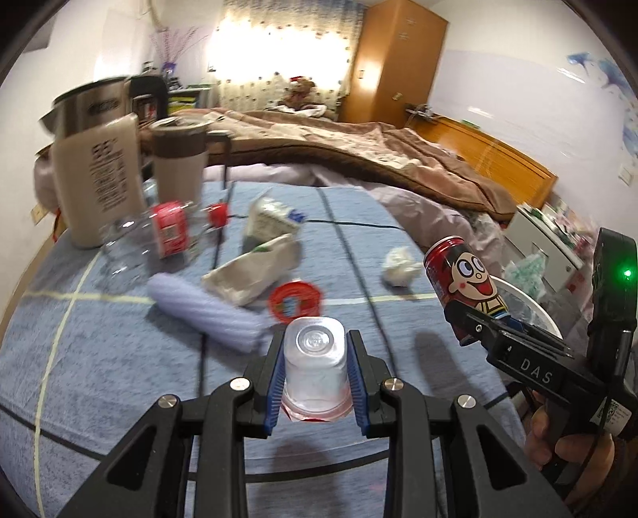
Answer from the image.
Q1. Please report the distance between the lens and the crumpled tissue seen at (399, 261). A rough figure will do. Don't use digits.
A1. twenty-six centimetres

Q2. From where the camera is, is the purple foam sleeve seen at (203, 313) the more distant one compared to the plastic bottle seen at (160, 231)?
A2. no

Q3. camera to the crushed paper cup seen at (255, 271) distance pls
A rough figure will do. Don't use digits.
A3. twenty-one centimetres

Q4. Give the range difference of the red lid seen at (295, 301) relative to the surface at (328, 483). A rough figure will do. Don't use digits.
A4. eight centimetres

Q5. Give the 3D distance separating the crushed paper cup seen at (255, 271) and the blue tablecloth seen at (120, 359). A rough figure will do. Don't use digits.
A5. fourteen centimetres

